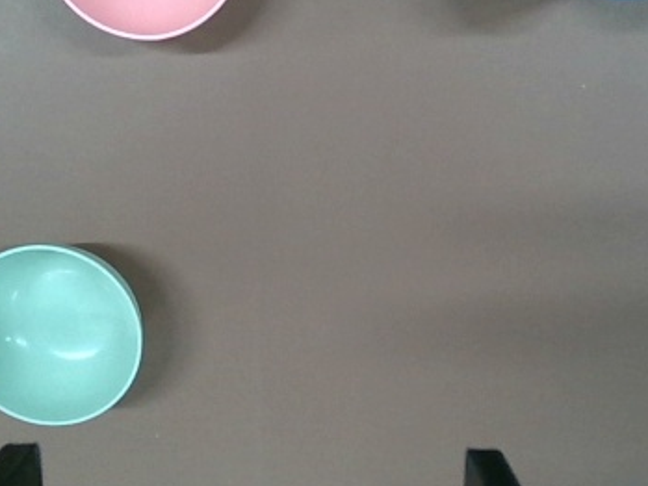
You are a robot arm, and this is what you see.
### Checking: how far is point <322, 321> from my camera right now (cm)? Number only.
56.1

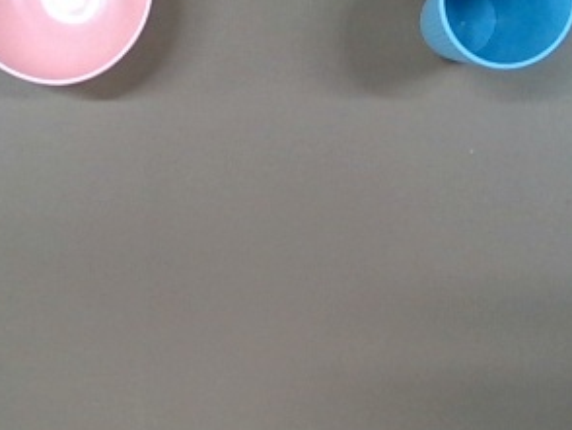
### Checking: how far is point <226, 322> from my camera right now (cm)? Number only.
58.0

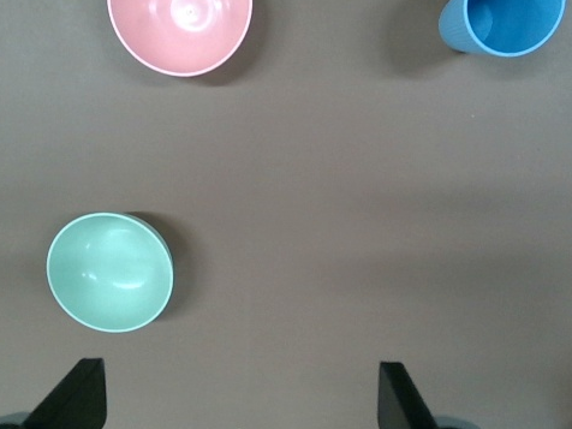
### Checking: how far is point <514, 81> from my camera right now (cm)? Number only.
49.3

